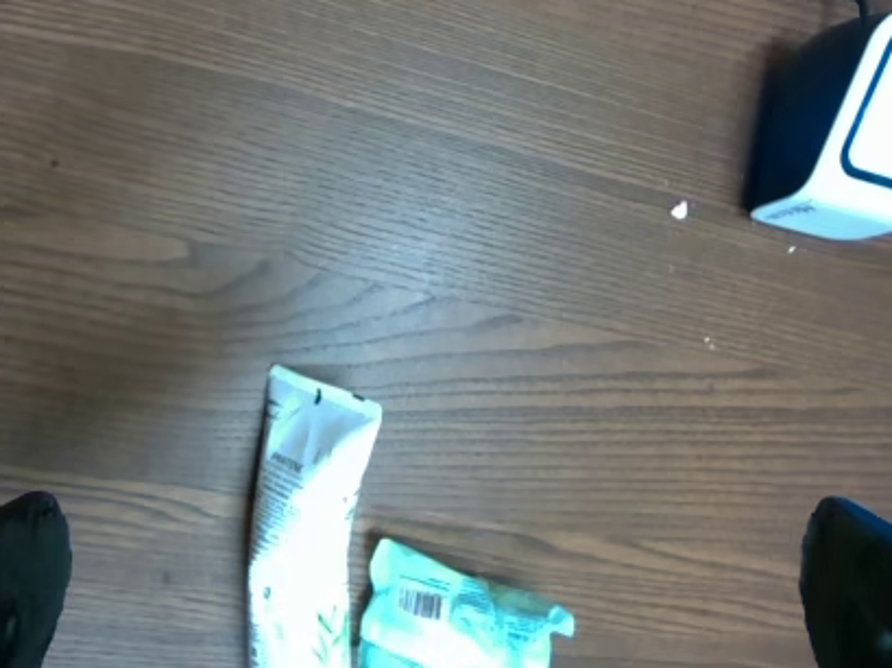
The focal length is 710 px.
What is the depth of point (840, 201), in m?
0.403
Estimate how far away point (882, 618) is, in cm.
7.9
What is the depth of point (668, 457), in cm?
44.0
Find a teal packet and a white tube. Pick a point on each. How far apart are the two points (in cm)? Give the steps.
Teal packet: at (450, 623), depth: about 35.8 cm
White tube: at (323, 422), depth: about 33.6 cm
Gap across the image: about 12.2 cm
Depth gap = 35.8 - 33.6 = 2.2 cm
Straight-line distance = sqrt(gap across the image^2 + depth gap^2) = sqrt(12.2^2 + 2.2^2) = 12.4 cm
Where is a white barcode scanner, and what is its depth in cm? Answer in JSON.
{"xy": [871, 103], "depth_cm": 38.3}
